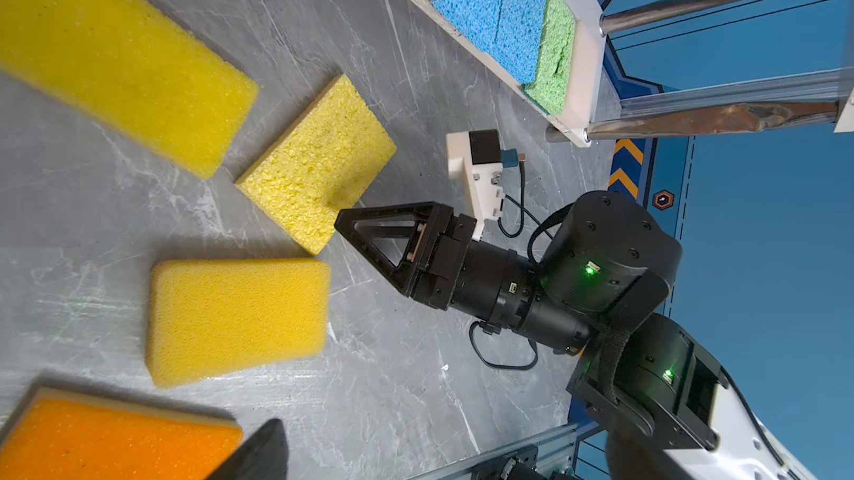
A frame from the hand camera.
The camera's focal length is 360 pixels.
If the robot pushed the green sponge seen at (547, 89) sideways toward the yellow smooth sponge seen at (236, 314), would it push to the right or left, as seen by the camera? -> left
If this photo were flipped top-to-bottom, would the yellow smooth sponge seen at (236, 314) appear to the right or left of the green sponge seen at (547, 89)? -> left
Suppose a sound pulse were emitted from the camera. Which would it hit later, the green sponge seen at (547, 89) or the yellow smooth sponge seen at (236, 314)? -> the green sponge
